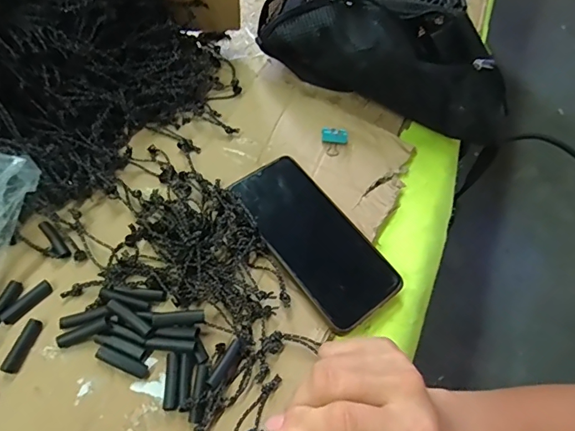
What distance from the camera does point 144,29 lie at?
428mm

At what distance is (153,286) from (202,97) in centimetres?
20.5

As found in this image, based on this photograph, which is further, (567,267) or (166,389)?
(567,267)

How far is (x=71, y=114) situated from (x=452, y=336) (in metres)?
1.108

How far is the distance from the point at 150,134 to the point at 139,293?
163 mm

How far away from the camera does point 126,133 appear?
429 mm

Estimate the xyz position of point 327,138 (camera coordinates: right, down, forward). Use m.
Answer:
(0.042, -0.079, 0.446)

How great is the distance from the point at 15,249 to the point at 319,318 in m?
0.244

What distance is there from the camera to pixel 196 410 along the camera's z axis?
316 mm

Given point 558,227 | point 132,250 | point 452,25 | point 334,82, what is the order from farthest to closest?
point 558,227
point 334,82
point 452,25
point 132,250

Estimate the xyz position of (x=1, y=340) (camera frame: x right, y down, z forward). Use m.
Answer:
(-0.203, 0.088, 0.326)

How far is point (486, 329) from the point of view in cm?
121.7

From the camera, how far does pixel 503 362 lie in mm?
1187

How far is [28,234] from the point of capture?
0.367m

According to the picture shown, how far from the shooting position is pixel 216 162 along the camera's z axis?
424 mm

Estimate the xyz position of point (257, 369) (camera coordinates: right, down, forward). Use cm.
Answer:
(-2.2, 11.2, 33.4)

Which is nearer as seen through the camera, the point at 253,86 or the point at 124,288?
the point at 124,288

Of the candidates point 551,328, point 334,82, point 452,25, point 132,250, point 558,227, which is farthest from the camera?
point 558,227

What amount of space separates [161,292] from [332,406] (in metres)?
0.192

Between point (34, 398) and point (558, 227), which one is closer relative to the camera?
point (34, 398)

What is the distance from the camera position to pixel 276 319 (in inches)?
14.08

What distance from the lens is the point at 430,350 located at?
1.186m

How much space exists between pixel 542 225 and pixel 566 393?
1242 mm
